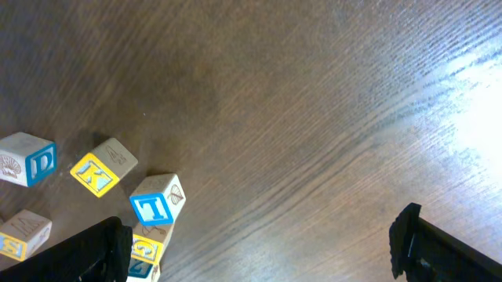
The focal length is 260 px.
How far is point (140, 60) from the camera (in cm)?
19.0
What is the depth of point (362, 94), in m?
0.184
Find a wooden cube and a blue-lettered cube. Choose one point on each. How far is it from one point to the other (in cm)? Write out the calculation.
Wooden cube: at (103, 167), depth ≈ 19.2 cm
Blue-lettered cube: at (158, 199), depth ≈ 20.0 cm
Difference in the image plane ≈ 4.7 cm
Depth difference = 20.0 - 19.2 = 0.8 cm
Straight-line distance = sqrt(difference in the image plane^2 + depth difference^2) = sqrt(4.7^2 + 0.8^2) = 4.8 cm
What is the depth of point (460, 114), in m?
0.182
